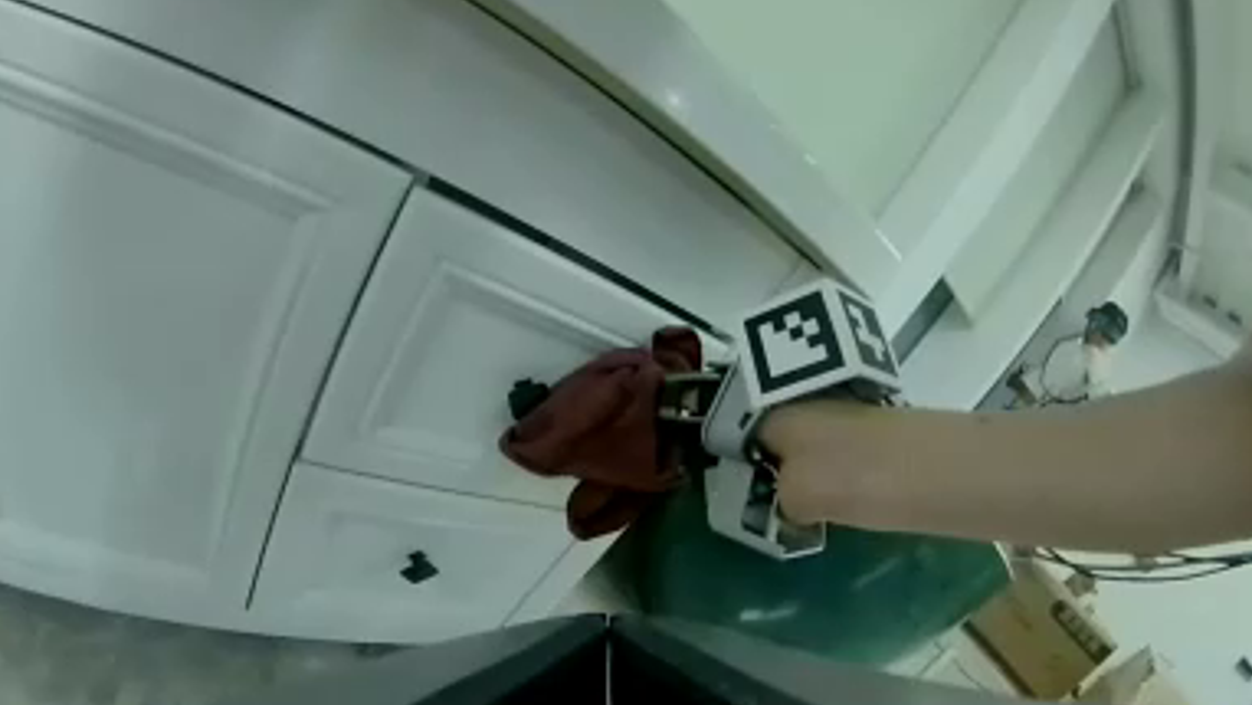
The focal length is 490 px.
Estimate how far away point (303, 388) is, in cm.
29.3
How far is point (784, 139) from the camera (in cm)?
26.7
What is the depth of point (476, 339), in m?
0.323
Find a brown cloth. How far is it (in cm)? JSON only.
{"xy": [598, 424], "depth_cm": 36.4}
